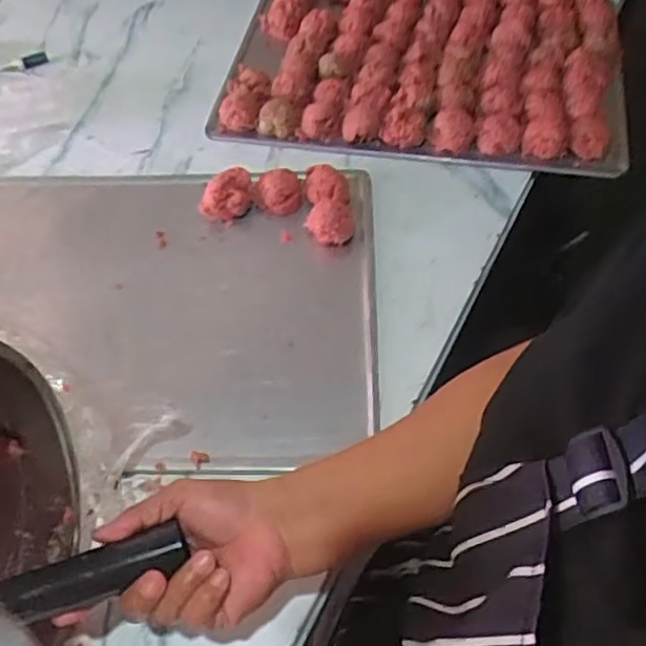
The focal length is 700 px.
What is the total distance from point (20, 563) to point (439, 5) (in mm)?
755

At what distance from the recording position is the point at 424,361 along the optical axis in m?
0.594

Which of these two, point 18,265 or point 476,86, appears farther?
point 476,86

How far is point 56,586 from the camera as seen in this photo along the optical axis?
0.403 meters

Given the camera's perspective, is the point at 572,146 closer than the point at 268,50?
Yes

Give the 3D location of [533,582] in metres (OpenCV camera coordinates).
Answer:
(0.078, 0.097, 0.263)

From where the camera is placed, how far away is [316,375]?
60.8 centimetres

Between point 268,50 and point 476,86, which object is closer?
point 476,86

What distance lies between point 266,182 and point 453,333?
0.238 metres

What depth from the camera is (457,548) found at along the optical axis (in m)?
0.317

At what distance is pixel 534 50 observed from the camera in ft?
2.617

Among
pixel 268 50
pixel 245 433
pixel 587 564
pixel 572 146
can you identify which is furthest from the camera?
pixel 268 50

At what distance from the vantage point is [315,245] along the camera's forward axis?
67.1 cm

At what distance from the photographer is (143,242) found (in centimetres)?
69.1

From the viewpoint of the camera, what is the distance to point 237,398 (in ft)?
1.925

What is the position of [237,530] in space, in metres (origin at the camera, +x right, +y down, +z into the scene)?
(-0.052, 0.126, 0.427)

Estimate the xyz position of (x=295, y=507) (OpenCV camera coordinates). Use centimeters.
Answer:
(-1.7, 11.4, 43.3)

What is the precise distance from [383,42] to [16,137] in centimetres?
43.4

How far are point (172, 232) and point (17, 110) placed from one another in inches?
9.86

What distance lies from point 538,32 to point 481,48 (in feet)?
0.246

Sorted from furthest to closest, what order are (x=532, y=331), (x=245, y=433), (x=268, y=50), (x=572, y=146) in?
(x=268, y=50), (x=572, y=146), (x=532, y=331), (x=245, y=433)

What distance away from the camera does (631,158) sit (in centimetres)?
72.9

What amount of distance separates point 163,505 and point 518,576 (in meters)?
0.236
